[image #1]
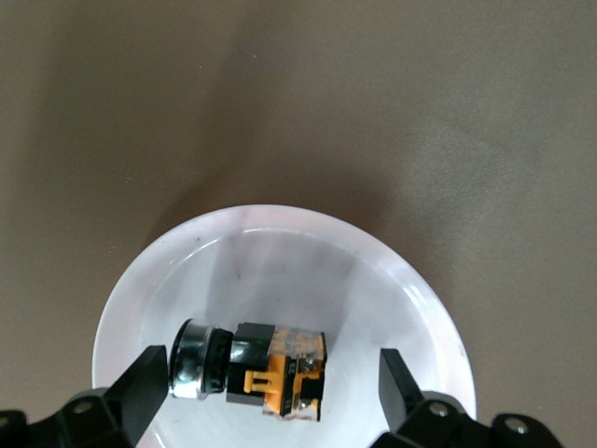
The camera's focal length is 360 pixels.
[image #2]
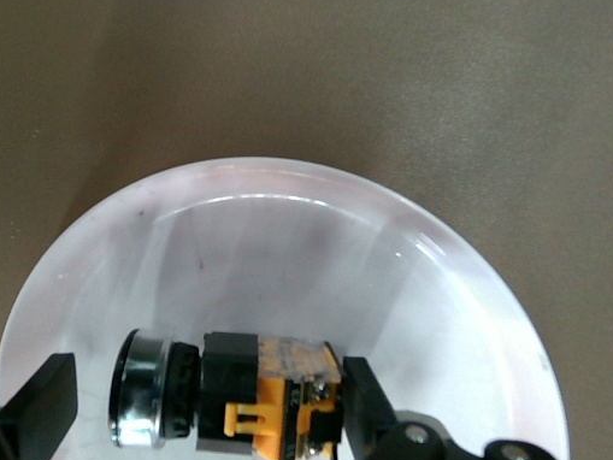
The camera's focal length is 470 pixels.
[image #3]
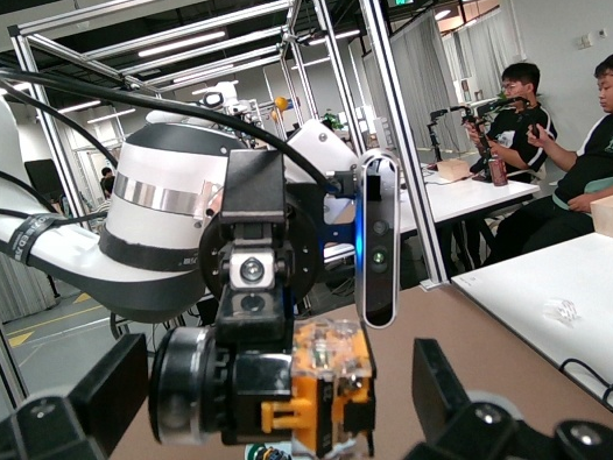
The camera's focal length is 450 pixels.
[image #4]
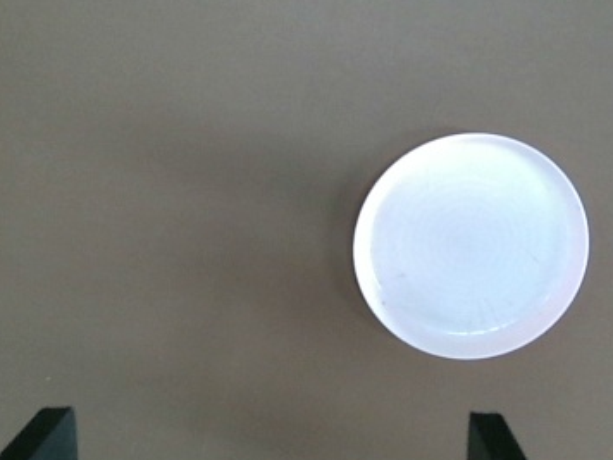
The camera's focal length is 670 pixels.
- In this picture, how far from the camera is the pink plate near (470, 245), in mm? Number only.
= 540
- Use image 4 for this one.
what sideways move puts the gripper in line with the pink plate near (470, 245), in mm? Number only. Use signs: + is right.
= 134
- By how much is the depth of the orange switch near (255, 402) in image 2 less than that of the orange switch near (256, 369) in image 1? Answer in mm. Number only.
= 21
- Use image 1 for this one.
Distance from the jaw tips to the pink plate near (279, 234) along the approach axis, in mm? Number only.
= 19
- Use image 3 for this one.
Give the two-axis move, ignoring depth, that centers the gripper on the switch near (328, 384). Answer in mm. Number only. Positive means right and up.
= (16, -11)
